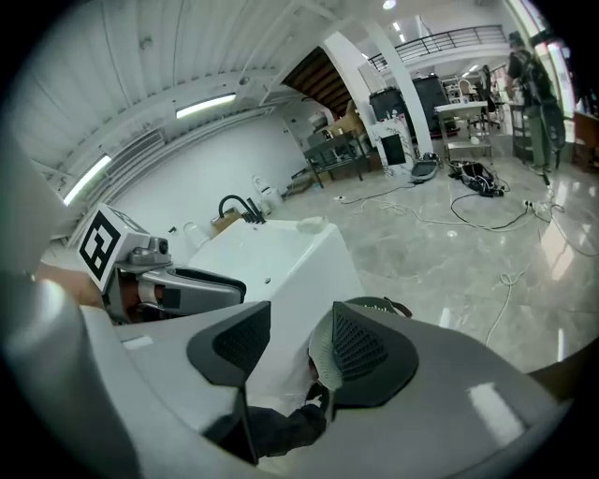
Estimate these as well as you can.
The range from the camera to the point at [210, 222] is 3.01 meters.
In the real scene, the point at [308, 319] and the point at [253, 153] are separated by 4.14 meters, point to point.
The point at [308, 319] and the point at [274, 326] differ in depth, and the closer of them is the point at [274, 326].
